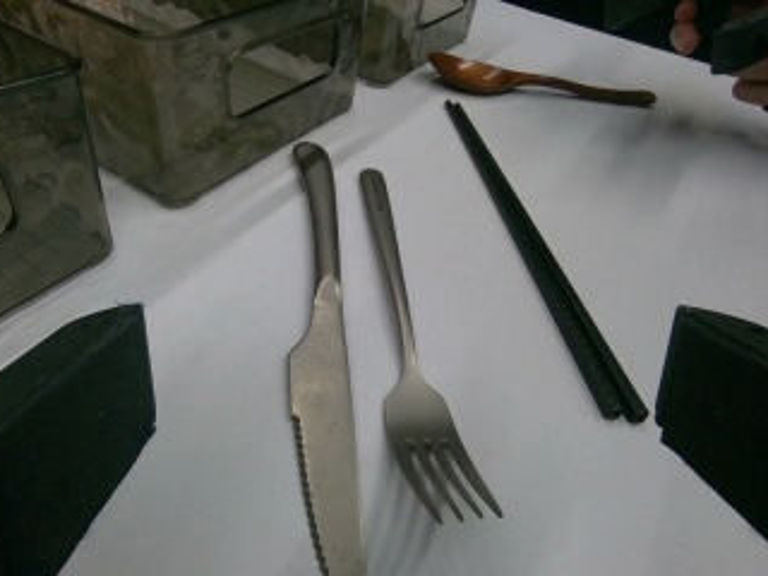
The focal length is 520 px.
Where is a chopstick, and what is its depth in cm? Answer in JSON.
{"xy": [613, 392], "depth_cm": 19.4}
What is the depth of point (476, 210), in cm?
27.0
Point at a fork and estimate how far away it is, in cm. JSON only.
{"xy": [423, 435], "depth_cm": 17.1}
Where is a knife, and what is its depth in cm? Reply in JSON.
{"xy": [320, 380], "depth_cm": 18.1}
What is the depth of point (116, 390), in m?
0.07
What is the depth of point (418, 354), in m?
0.20
